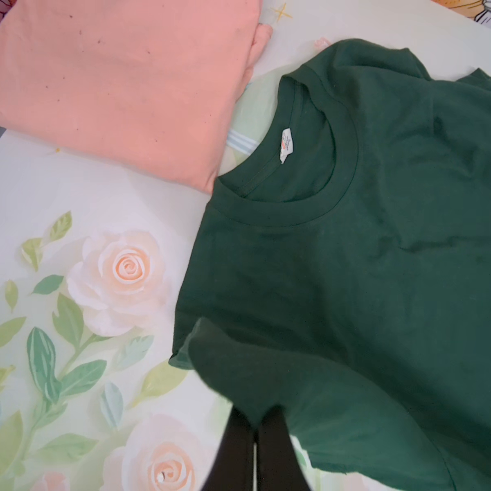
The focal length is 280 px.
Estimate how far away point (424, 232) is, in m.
0.301
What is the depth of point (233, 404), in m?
0.079
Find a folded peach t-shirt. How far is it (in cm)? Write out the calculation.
Pixel: (112, 84)
Edge pixels: (1, 22), (238, 98)
Span in the image = √((238 - 1)² + (98 - 22)²) = 249 px
Real span ≈ 25.4 cm
Distance = focal length · real span / span in the image = 280 · 25.4 / 249 = 28.6 cm
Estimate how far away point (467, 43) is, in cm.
36.8
